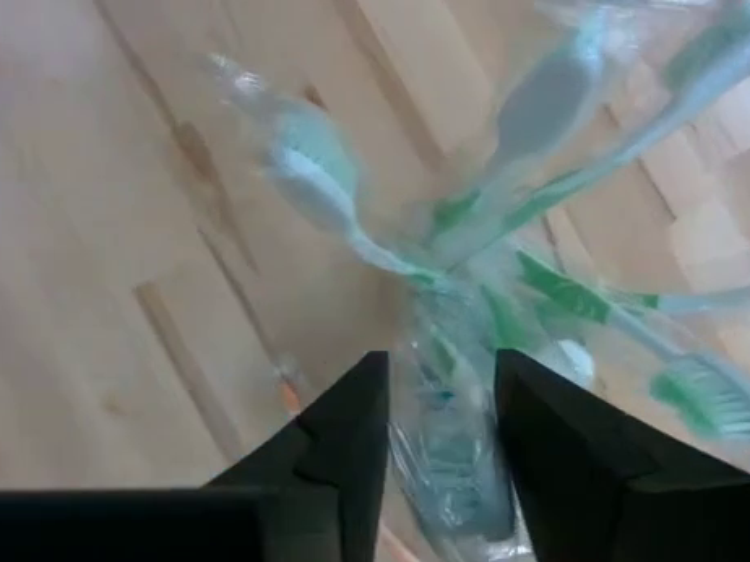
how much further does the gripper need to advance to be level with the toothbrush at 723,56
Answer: 5.5cm in the pointing direction.
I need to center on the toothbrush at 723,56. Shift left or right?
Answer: For the toothbrush at 723,56, it's right.
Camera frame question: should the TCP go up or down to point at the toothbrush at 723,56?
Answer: Needs to go up.
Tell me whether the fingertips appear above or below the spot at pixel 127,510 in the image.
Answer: The fingertips appear above the spot at pixel 127,510 in the image.
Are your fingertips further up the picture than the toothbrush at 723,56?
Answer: No.
